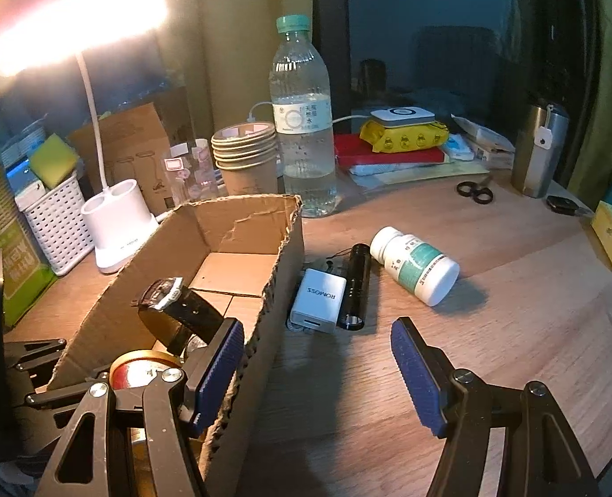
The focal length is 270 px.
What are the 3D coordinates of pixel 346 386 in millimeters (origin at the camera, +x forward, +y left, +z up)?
(170, -27, -95)

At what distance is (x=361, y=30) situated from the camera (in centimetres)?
41.8

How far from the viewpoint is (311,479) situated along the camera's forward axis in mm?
121

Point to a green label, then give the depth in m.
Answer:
[416, 265], 0.204 m

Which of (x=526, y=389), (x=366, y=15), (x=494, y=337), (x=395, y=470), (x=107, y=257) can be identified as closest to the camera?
(x=526, y=389)

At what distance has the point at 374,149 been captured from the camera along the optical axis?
1.240ft

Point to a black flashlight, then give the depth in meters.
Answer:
[354,287], 0.218 meters

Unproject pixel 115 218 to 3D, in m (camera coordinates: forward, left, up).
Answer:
(0.293, 0.248, 0.038)

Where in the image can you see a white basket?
(55,225)

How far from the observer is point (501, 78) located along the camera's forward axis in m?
0.58

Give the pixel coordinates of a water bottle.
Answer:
[304,127]

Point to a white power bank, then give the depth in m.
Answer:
[318,300], 0.202 m

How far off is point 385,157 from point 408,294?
9.52 inches

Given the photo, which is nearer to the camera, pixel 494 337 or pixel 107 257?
pixel 494 337

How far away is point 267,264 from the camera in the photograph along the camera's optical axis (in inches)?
10.44

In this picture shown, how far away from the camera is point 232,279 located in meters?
0.26

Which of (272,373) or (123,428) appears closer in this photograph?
(123,428)

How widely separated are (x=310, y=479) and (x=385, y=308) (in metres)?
0.15

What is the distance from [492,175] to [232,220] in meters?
0.43

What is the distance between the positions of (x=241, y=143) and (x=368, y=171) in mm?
214

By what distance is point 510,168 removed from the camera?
402mm

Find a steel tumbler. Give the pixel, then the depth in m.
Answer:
[538,153], 0.273 m

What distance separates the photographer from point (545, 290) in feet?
0.65
